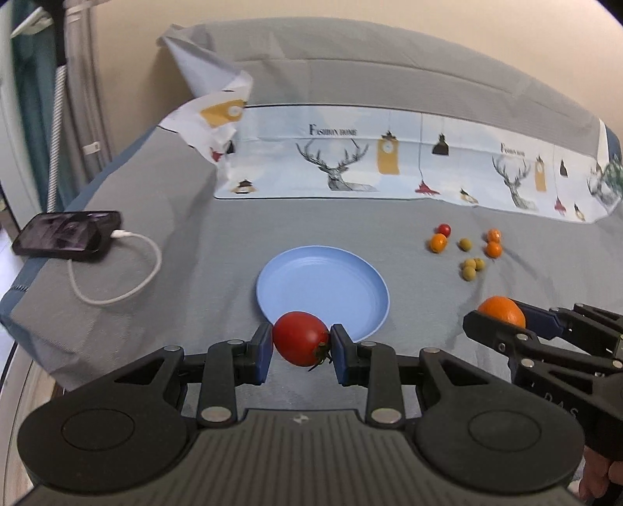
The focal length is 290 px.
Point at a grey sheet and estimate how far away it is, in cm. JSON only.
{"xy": [187, 233], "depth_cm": 43.1}
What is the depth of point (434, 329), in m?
0.40
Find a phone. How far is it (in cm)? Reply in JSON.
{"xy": [68, 235], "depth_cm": 24.8}
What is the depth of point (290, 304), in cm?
41.7
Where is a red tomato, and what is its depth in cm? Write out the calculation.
Position in the image: (300, 344)
Edges: (299, 366), (301, 311)
Size in pixels = √((301 - 299)² + (366 - 311)²) = 55 px
Actual size ≈ 2.8 cm
Distance from the camera = focal length · actual size / size in pixels = 290 · 2.8 / 55 = 14.8 cm
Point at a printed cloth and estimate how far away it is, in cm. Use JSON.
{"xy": [389, 163], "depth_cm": 74.2}
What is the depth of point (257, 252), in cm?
50.6
